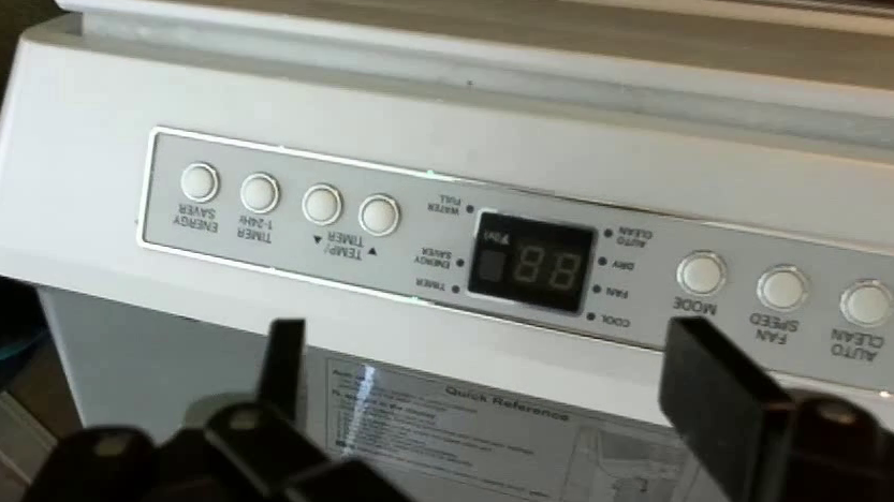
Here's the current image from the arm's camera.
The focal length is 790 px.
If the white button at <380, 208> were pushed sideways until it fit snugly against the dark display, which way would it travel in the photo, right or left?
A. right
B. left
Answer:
A
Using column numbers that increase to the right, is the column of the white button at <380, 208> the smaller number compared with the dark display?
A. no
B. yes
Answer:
B
